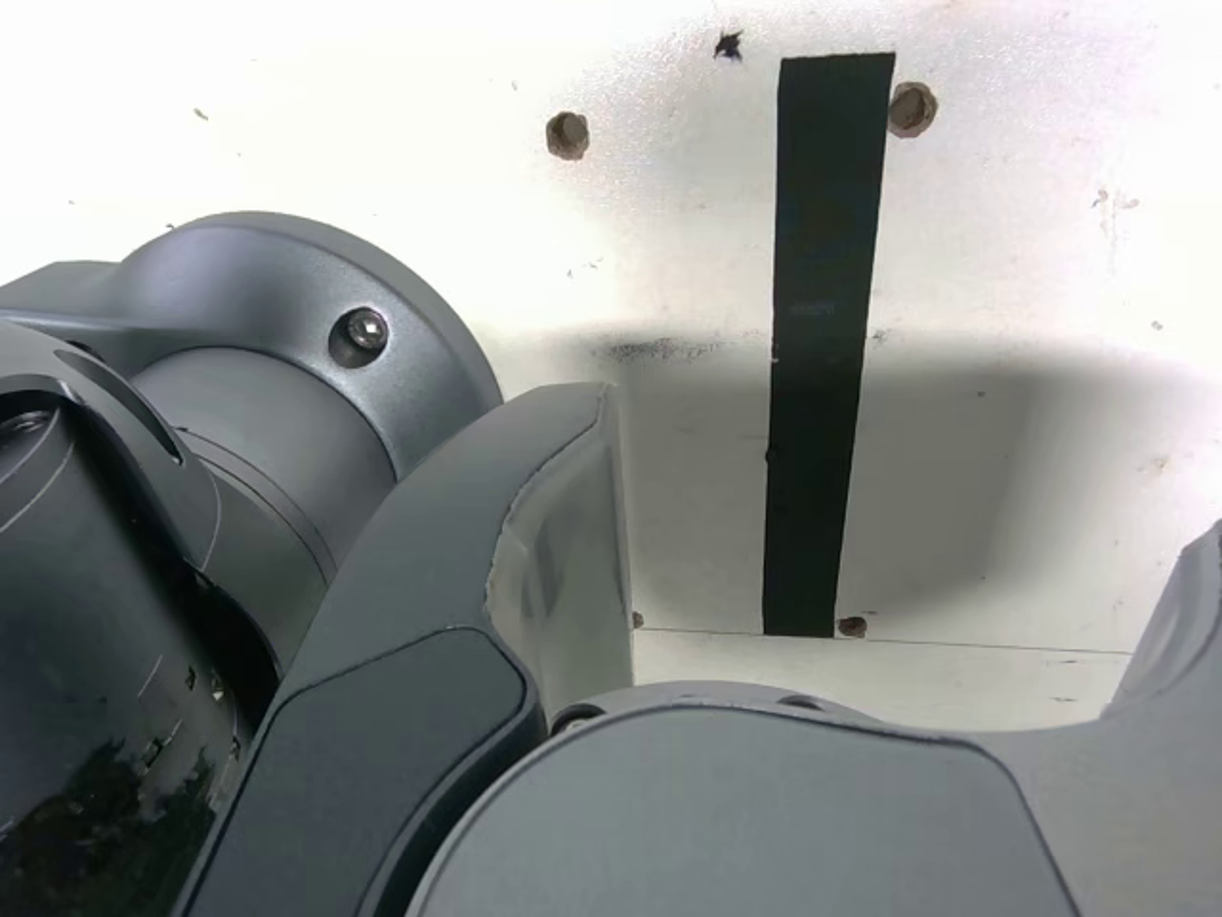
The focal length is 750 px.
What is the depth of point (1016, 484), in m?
0.177
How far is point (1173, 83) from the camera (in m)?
0.128
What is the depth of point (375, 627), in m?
0.077
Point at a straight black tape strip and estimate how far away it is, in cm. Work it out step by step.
Location: (827, 346)
Edge pixels: (771, 338), (864, 347)
Span in pixels = sqrt((864 - 771)^2 + (347 - 338)^2) = 93 px
Physical span: about 2.0 cm
Distance from the camera = focal length * physical span / span in pixels = 750 * 2.0 / 93 = 16.1 cm
